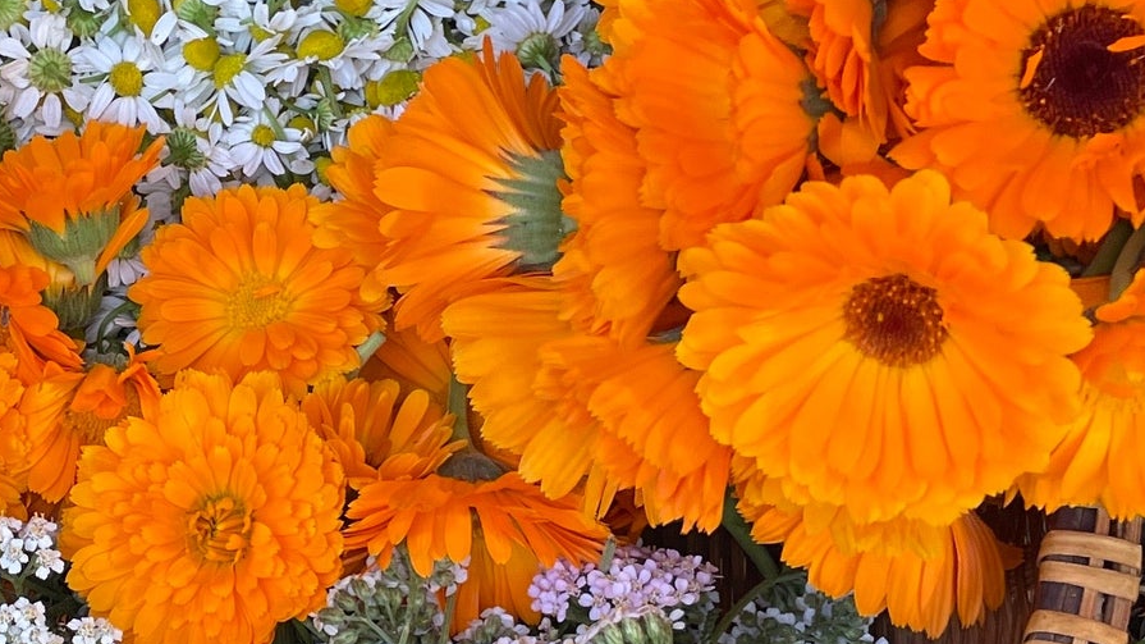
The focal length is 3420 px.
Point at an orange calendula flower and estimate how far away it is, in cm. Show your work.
Location: (879, 348)
Edge pixels: (679, 297), (1073, 394)
Span in the image = sqrt((1073 - 679)**2 + (394 - 297)**2) = 406 px
Actual span ~ 5.5 cm
Distance from the camera = focal length * actual span / span in the image = 3420 * 5.5 / 406 = 46.3 cm
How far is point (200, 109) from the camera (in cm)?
60.1
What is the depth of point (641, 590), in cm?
53.4
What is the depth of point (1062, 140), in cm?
46.6
